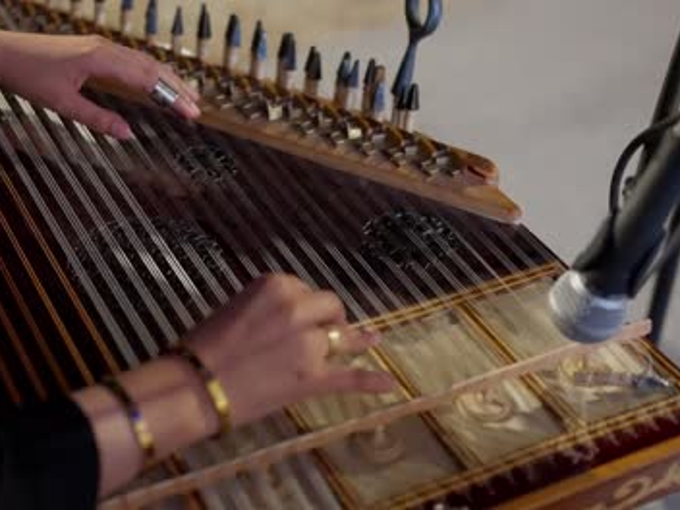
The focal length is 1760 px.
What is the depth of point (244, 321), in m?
1.112
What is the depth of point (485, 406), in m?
1.152
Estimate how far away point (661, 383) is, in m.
1.177
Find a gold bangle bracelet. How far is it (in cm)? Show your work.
Location: (209, 387)
Opposite edges: (184, 344), (230, 427)
Span in the image = sqrt((230 - 184)^2 + (427 - 344)^2) = 95 px
Real span: about 5.9 cm
Depth = focal length * real span / span in the image = 1760 * 5.9 / 95 = 109.3 cm
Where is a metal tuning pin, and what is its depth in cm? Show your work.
Location: (257, 51)
Opposite edges: (255, 78), (259, 20)
Span in the image = sqrt((259 - 255)^2 + (78 - 20)^2) = 58 px
Real span: about 4.7 cm
Depth = focal length * real span / span in the image = 1760 * 4.7 / 58 = 142.6 cm
